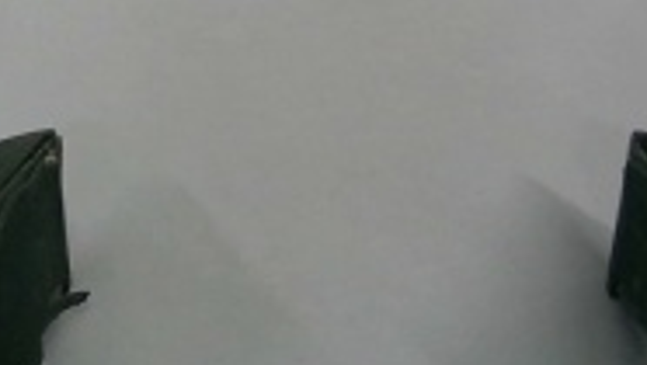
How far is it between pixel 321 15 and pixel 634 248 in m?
0.065

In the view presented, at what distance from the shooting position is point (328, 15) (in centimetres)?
13.0

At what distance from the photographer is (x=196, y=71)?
0.406 feet

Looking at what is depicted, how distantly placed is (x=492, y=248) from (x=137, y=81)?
0.062 meters

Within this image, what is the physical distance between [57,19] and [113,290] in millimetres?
50

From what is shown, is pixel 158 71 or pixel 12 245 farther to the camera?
pixel 158 71

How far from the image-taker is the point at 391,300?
0.363 feet

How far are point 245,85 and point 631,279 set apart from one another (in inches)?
2.52

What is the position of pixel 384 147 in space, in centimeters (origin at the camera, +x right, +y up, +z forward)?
(0.9, 0.6, 12.1)

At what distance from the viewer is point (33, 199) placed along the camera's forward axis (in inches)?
3.16

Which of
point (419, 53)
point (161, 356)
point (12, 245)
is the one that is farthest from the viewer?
point (419, 53)

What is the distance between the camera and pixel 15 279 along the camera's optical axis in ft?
0.249

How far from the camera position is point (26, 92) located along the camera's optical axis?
120 mm

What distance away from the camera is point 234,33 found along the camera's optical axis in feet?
0.418

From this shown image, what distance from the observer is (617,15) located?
135 millimetres

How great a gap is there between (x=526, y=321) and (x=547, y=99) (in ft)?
0.125

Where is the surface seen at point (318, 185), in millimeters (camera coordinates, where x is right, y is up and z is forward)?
(-1, 0, 117)

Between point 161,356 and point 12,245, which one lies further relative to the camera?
point 161,356

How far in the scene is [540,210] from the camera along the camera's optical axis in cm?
11.9

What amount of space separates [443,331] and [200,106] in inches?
2.01

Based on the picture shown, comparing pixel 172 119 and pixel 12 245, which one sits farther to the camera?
pixel 172 119

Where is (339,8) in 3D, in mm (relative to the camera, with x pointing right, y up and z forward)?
(3, 31, 131)

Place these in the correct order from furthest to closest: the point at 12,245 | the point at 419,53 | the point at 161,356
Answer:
the point at 419,53 → the point at 161,356 → the point at 12,245
